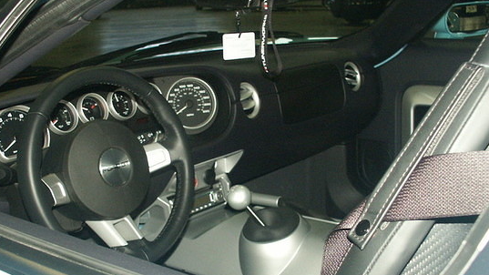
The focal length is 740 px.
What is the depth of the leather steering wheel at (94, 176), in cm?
130.7
